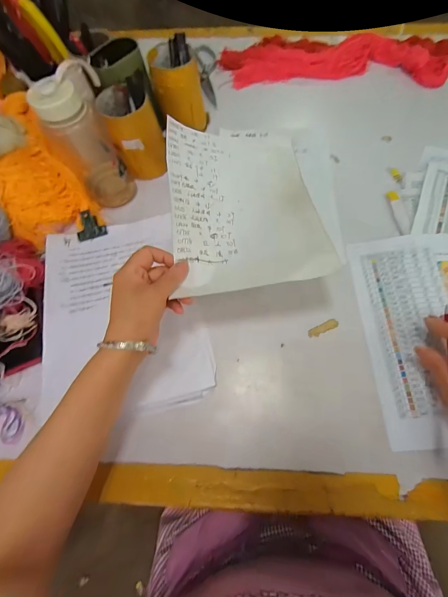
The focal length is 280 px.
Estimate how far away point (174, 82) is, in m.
0.489
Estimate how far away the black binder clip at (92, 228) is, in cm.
47.5
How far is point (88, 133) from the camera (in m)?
0.410
